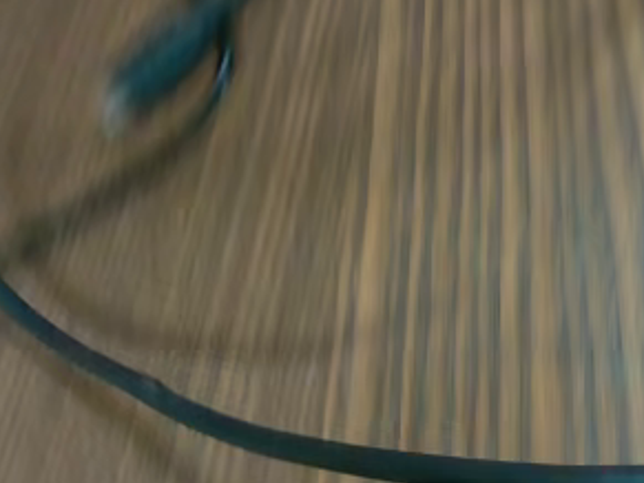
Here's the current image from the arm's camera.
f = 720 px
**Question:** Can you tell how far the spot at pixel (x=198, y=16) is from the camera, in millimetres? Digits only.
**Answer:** 187

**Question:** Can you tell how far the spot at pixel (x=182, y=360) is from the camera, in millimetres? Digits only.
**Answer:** 149

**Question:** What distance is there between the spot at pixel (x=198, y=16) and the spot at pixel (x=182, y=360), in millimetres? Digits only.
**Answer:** 88

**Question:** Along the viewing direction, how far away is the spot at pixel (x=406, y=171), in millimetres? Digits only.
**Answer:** 149

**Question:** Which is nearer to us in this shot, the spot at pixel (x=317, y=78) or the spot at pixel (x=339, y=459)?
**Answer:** spot at pixel (x=339, y=459)

